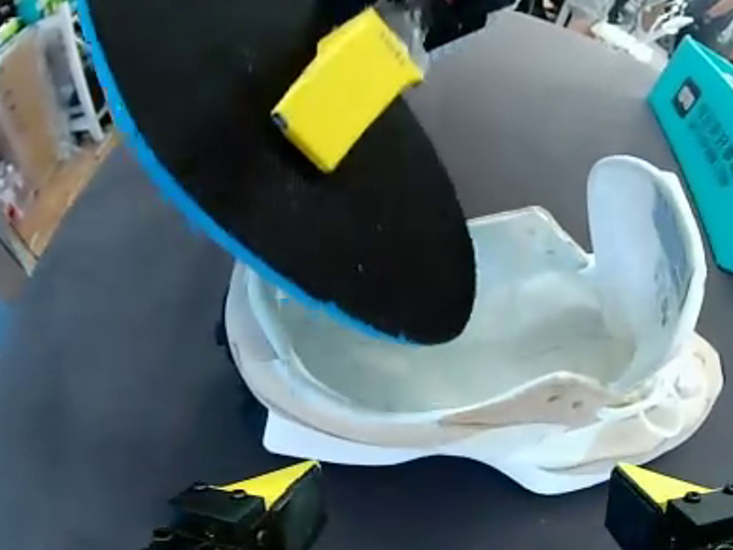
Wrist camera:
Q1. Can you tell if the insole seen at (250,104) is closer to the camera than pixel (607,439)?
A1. Yes

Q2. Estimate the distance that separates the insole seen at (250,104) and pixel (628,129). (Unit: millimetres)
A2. Approximately 510 millimetres

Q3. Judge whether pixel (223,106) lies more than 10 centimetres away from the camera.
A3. No

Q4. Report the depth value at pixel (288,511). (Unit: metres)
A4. Approximately 0.082 metres

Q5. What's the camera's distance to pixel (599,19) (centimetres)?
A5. Approximately 167.0 centimetres

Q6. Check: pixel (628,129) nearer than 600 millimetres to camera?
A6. Yes

